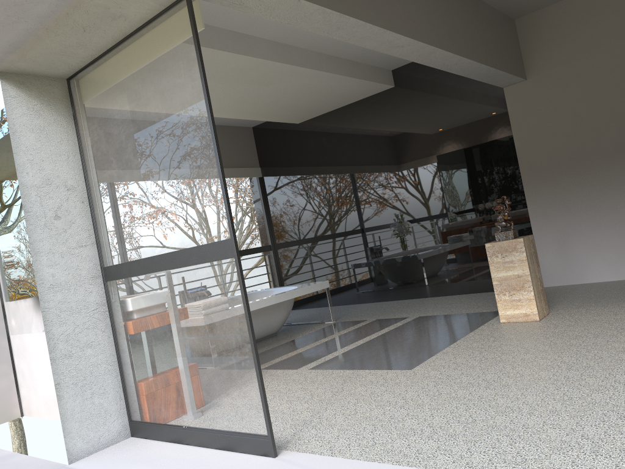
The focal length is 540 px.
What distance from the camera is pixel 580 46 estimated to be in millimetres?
5651

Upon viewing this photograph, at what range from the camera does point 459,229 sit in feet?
22.0

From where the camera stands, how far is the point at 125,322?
99.4 inches

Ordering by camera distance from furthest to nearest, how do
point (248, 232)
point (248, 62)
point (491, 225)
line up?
point (248, 232)
point (491, 225)
point (248, 62)

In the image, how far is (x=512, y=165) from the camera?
6.21m

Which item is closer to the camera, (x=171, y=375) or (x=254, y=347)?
(x=171, y=375)

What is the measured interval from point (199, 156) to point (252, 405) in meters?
2.32

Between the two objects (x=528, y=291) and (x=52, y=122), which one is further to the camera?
(x=528, y=291)

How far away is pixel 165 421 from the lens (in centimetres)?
216

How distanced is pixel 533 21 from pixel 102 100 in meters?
4.57

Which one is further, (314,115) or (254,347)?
(314,115)

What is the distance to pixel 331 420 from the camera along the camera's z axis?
9.84 ft

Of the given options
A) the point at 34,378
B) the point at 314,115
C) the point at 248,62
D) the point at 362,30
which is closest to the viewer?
the point at 362,30

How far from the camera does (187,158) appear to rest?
4.00 meters

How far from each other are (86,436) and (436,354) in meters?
2.41

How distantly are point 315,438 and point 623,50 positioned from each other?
4976 mm

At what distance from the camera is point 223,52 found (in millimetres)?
4773

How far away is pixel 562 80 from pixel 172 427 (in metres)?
5.17

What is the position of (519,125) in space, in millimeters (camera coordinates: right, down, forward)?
(2341, -1170, 6115)

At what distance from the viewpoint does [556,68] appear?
5.82 m

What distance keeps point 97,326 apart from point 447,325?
3.09 metres

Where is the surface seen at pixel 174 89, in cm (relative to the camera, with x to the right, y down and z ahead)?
(-110, -111, 429)

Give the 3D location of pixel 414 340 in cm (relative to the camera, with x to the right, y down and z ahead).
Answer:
(87, 95, 464)
